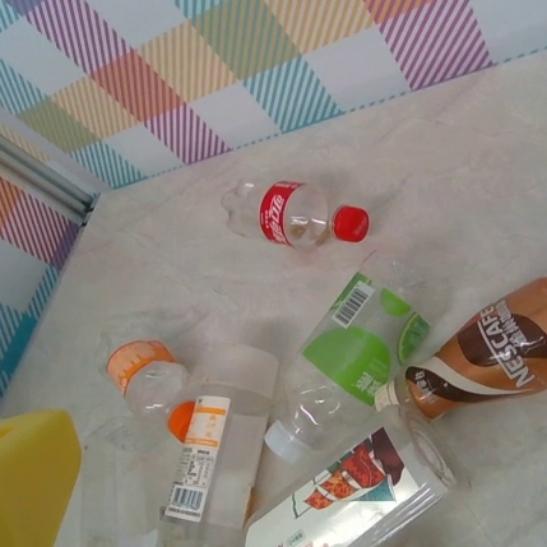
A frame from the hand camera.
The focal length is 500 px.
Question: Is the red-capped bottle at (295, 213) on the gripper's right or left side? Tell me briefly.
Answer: left

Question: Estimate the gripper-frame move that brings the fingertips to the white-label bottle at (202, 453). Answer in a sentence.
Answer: Travel 8.4 cm to the left, 22.0 cm down and 18.5 cm forward.

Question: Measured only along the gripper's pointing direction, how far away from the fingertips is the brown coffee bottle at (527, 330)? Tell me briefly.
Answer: Approx. 16.1 cm.

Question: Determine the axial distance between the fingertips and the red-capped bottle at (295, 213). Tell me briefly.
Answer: The red-capped bottle at (295, 213): 34.1 cm.

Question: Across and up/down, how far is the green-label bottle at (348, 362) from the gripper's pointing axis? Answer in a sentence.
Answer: The in-plane displacement from the gripper axis to the green-label bottle at (348, 362) amounts to 1.9 cm to the right and 14.8 cm down.

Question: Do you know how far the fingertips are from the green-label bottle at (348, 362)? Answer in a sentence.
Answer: I'd put it at 24.8 cm.

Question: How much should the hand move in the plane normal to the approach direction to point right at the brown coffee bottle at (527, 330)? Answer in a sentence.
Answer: The alignment correction needed for the brown coffee bottle at (527, 330) in gripper coordinates is 11.5 cm to the right and 9.5 cm down.

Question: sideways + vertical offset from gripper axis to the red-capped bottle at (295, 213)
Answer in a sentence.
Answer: The sideways and vertical offset from the gripper's axis to the red-capped bottle at (295, 213) is 2.2 cm to the left and 10.0 cm down.

